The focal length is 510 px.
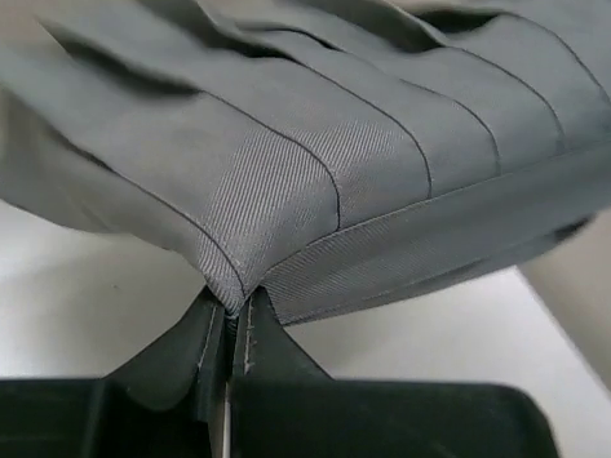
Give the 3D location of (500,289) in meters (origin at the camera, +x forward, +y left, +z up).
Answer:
(0.796, -0.295, -0.092)

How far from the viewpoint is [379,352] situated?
2.159 feet

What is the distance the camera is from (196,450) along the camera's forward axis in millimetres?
73

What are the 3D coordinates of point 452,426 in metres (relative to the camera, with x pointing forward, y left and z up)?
(0.033, -0.009, -0.013)

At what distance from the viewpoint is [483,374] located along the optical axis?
701mm

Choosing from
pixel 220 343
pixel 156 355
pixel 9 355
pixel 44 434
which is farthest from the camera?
pixel 9 355

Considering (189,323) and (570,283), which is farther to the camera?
(570,283)

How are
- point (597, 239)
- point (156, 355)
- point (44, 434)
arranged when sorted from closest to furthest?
1. point (44, 434)
2. point (156, 355)
3. point (597, 239)

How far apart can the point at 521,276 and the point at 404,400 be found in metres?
0.863

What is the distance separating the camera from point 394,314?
27.50 inches

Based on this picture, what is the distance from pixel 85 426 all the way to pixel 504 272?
2.786 feet

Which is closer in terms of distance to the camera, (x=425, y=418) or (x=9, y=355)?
(x=425, y=418)

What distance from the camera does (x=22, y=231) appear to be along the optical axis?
0.565 m

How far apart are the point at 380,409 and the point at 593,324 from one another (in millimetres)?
872

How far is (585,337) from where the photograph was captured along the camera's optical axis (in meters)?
0.799

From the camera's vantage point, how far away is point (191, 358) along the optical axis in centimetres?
8.7

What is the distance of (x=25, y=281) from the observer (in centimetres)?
53.6

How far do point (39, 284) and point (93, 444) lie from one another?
579 mm

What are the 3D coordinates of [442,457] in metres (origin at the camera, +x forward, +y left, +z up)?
(0.032, -0.008, -0.014)

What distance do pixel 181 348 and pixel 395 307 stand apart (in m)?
0.638

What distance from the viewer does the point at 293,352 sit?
92 mm

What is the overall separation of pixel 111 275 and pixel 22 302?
0.331ft

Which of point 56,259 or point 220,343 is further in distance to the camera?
point 56,259
